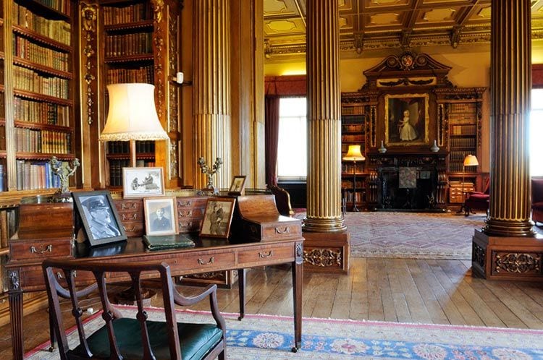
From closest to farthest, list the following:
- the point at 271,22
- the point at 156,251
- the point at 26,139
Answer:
1. the point at 156,251
2. the point at 26,139
3. the point at 271,22

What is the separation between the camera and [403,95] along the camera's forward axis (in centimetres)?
1034

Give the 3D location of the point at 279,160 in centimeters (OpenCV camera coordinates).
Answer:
(22, -55, 1154)

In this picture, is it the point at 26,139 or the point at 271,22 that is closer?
the point at 26,139

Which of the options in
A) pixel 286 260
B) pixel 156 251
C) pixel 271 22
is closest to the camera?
pixel 156 251

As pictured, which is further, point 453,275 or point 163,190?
point 453,275

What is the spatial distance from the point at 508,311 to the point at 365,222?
522cm

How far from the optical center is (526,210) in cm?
423

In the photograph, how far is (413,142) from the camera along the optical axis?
10.4 m

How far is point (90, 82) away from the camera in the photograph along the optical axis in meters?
4.43

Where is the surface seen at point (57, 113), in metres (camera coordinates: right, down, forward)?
(-2.26, -0.71, 4.25)

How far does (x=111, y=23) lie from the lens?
14.5 ft

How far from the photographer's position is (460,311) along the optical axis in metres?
3.29

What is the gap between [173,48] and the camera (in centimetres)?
439

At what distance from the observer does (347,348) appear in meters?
2.63

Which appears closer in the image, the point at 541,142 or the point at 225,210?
the point at 225,210

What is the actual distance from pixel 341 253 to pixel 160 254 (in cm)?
272

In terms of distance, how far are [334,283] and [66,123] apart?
3.30 meters

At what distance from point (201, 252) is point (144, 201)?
54 cm

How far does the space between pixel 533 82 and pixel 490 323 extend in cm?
882

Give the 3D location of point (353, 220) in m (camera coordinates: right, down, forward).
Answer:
(1.80, 0.88, 8.84)

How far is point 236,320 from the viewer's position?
3105 mm

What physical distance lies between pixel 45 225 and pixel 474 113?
33.8 ft
